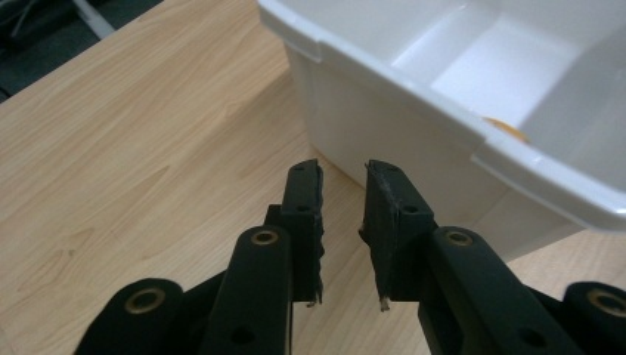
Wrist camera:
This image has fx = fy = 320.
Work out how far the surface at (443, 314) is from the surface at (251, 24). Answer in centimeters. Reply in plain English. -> 33.7 cm
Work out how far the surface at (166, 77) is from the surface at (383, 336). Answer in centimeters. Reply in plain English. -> 29.2 cm
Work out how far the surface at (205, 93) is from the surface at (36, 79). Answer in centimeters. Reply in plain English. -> 132.7 cm
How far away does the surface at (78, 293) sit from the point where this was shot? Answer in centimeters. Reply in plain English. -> 22.1 cm from the camera.
